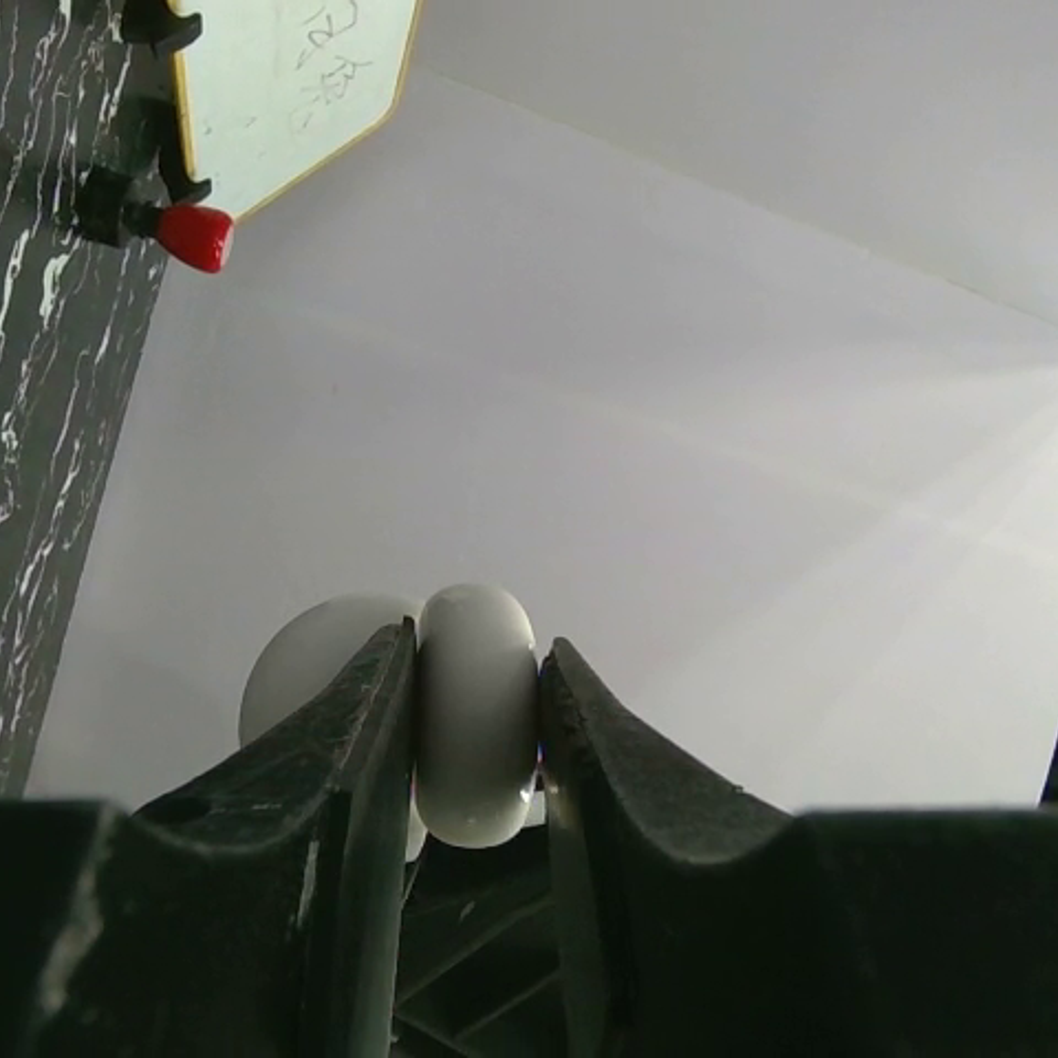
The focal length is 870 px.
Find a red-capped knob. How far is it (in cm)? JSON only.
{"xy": [197, 232], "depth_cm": 47.4}
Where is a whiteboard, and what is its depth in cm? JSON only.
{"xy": [285, 82], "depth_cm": 56.7}
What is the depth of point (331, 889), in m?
0.069
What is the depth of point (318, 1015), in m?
0.069
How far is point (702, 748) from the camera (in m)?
0.815
